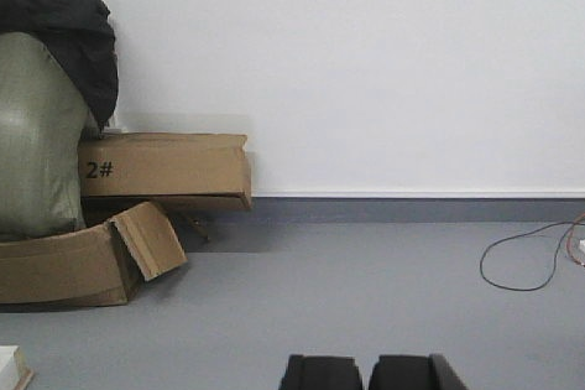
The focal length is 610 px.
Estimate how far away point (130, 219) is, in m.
1.75
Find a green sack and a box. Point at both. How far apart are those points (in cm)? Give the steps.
Green sack: at (29, 112), depth: about 161.5 cm
Box: at (186, 171), depth: about 187.6 cm
Difference in the image plane: about 35.5 cm
Depth difference = 187.6 - 161.5 = 26.1 cm
Total distance = sqrt(difference in the image plane^2 + depth difference^2) = sqrt(35.5^2 + 26.1^2) = 44.1 cm
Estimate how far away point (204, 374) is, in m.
1.51
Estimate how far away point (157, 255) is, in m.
1.80
